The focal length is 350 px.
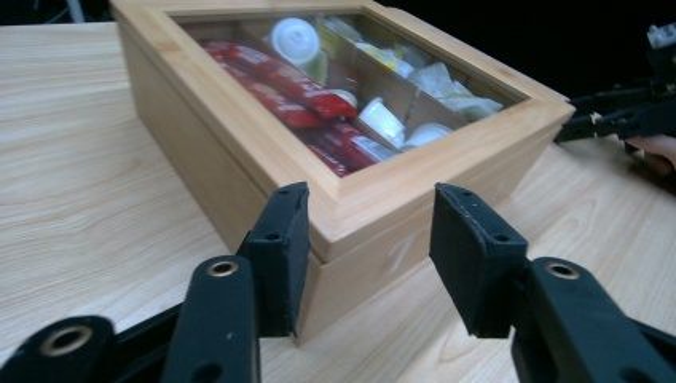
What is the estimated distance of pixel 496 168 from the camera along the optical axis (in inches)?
7.92

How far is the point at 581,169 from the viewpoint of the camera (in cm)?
36.6

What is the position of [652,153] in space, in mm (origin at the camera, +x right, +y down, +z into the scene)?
(347, -42, 379)

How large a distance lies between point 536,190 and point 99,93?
1.290 ft

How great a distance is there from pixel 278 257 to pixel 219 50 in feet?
0.734

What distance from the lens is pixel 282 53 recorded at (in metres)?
0.271

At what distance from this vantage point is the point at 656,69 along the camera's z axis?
338mm

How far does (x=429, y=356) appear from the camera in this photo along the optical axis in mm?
187

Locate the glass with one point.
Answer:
(343,75)

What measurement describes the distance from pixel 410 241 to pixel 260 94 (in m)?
0.117

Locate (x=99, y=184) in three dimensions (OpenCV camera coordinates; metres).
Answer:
(-0.154, -0.005, 0.221)

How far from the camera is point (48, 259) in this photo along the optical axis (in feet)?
0.592

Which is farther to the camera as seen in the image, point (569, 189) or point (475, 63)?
point (569, 189)

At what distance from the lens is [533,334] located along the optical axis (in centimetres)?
6.7

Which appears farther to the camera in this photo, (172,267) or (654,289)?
(654,289)

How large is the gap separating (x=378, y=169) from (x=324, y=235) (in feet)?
0.148

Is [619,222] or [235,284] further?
[619,222]

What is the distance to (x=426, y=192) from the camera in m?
0.146
